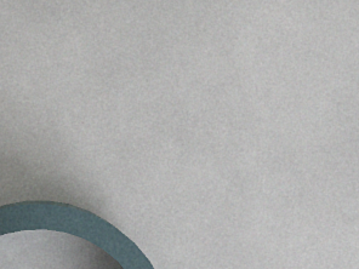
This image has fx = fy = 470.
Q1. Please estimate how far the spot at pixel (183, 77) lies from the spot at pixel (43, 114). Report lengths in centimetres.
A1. Approximately 5.8 cm

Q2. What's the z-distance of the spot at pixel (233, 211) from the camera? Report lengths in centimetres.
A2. Approximately 19.3 cm

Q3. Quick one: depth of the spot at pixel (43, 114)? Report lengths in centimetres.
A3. Approximately 17.6 cm

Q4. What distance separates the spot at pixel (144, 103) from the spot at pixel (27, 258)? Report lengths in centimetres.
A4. Approximately 7.5 cm

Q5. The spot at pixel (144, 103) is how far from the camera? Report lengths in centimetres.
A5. Approximately 18.7 cm

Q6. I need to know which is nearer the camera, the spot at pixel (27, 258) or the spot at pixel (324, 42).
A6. The spot at pixel (27, 258)

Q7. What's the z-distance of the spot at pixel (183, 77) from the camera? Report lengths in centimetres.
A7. Approximately 19.2 cm

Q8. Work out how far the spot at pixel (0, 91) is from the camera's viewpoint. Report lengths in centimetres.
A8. Approximately 17.2 cm

